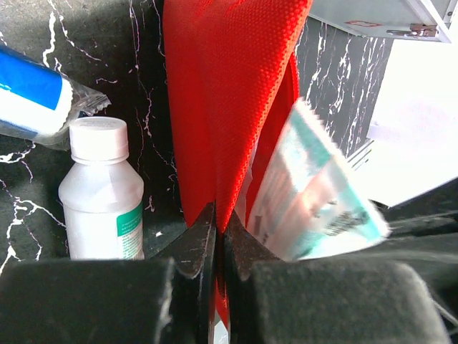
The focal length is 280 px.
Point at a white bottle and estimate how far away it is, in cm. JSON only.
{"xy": [101, 194], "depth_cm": 14.6}
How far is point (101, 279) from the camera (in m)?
0.032
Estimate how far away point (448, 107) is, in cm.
57.8
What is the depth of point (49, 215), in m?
0.169
